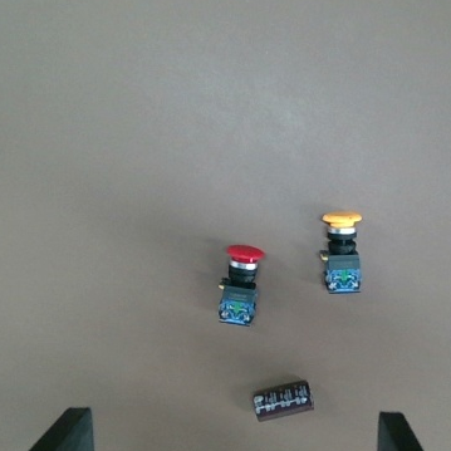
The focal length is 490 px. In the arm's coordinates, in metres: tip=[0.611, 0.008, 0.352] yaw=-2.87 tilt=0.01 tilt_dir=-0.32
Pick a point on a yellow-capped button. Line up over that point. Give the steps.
Yellow-capped button: at (337, 219)
Spot straight below the gripper: (260, 265)
Offset right in the picture ≈ 0.077 m
Offset up in the picture ≈ 0.049 m
Picture right, in the arm's axes = (cos(yaw), sin(yaw)) = (cos(-2.87), sin(-2.87)) = (-0.963, -0.268)
Picture up, in the arm's axes = (-sin(yaw), cos(yaw)) = (0.268, -0.963)
Move = offset right * picture right + offset up * picture up = 0.077 * (-0.963, -0.268) + 0.049 * (0.268, -0.963) = (-0.061, -0.068) m
New position = tip + move = (0.611, 0.008) + (-0.061, -0.068) = (0.550, -0.060) m
Length of the move = sqrt((-0.061)^2 + (-0.068)^2) = 0.091 m
Already lined up (within 0.02 m)? 0.091 >= 0.02, so no
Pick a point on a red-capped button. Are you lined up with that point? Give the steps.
Red-capped button: at (245, 254)
Spot straight below the gripper: (260, 265)
Offset right in the picture ≈ -0.014 m
Offset up in the picture ≈ 0.015 m
Picture right, in the arm's axes = (cos(yaw), sin(yaw)) = (cos(-2.87), sin(-2.87)) = (-0.963, -0.268)
Picture up, in the arm's axes = (-sin(yaw), cos(yaw)) = (0.268, -0.963)
Move = offset right * picture right + offset up * picture up = -0.014 * (-0.963, -0.268) + 0.015 * (0.268, -0.963) = (0.018, -0.011) m
New position = tip + move = (0.611, 0.008) + (0.018, -0.011) = (0.629, -0.003) m
Length of the move = sqrt(0.018^2 + (-0.011)^2) = 0.021 m
Lined up (within 0.02 m)? 0.021 >= 0.02, so no
